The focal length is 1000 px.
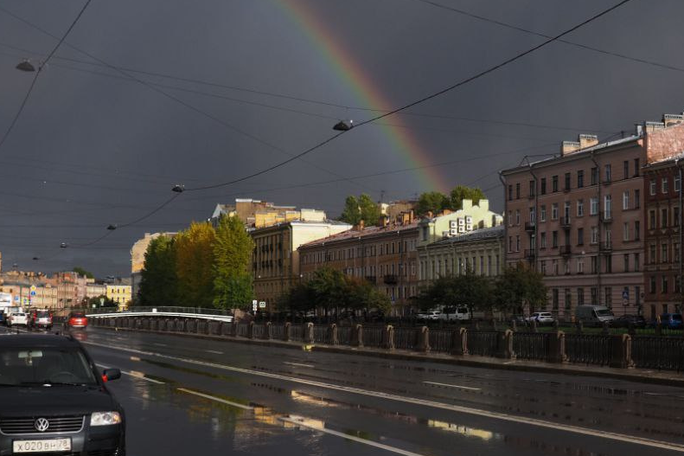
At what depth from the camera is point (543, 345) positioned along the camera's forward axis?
3227 cm

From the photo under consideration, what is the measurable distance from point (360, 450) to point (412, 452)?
2.16 feet

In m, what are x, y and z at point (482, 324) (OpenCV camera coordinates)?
(10.44, 7.18, 73.09)

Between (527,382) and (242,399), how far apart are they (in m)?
9.49

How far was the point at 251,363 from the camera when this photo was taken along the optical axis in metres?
33.3

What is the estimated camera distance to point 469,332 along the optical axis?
123ft

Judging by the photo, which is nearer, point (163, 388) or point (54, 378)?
point (54, 378)

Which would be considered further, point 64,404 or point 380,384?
point 380,384

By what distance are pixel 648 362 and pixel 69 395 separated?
21226mm

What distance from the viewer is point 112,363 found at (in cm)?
3264

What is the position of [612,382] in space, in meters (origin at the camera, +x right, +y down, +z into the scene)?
(7.18, 4.11, 25.97)

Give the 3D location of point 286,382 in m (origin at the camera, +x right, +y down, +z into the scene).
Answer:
(-1.34, 3.75, 24.06)

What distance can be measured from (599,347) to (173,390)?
14036 mm

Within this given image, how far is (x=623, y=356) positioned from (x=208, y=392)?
13233 millimetres

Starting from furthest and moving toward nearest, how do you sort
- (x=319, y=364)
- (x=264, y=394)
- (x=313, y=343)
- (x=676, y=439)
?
(x=313, y=343) → (x=319, y=364) → (x=264, y=394) → (x=676, y=439)

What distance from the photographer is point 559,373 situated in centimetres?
2942

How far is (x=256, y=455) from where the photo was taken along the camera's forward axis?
1172cm

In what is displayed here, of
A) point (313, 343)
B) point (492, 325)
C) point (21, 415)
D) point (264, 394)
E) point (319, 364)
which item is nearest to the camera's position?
point (21, 415)

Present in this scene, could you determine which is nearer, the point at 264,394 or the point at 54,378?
the point at 54,378

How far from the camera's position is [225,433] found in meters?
14.0

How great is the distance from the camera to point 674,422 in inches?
605

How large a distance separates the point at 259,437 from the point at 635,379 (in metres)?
15.8

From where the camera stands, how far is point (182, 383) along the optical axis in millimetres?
23842
